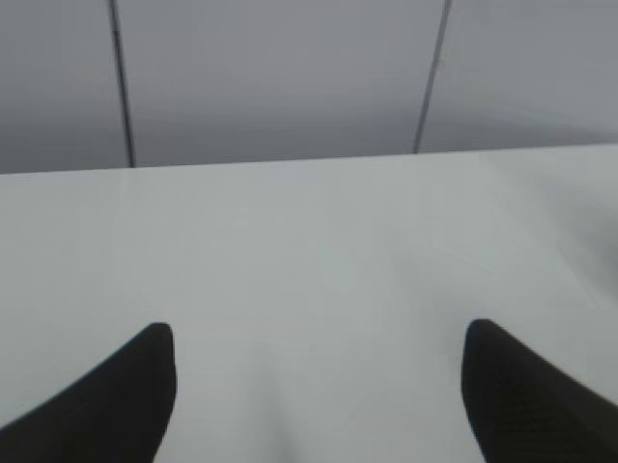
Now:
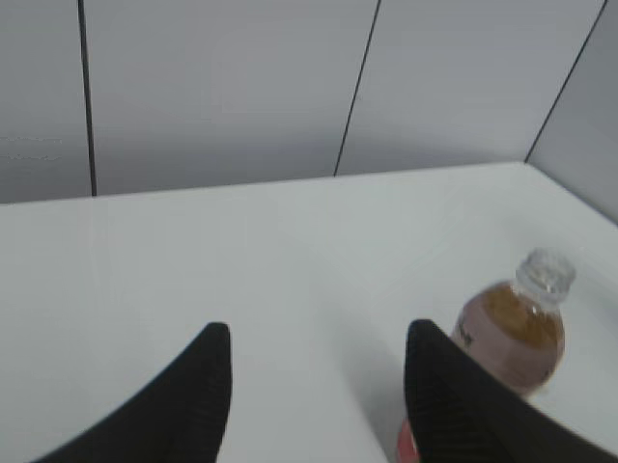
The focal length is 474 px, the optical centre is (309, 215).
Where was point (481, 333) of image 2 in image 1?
out of view
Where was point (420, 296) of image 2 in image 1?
[544, 261]
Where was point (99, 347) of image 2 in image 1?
[97, 311]
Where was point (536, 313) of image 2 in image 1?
out of view
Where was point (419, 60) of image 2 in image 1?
out of view
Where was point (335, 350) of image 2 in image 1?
[434, 326]
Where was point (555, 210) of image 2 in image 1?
out of view
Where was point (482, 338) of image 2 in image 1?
out of view
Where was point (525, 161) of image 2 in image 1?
out of view
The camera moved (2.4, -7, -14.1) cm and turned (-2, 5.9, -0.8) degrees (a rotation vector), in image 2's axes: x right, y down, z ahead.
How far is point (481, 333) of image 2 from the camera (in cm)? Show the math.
In image 1: out of view, so can't triangulate
Depth ≈ 30.0 cm
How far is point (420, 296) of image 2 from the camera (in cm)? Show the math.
In image 1: (544, 261)
Lens distortion: small
Without the rotation = (544, 261) rotated by (2, -5.9, 0.8) degrees = (485, 245)
Shift in x = 485 - 420 = 65 px
Pixels from centre = 485 - 309 = 176 px
Depth = (focal length * move right - pixels from centre * move ahead) / shift = (474 * 2.4 - 176 * (-14.1)) / 65 = (1137.6 - (-2481.6)) / 65 = 3619.2 / 65 = 55.7 cm
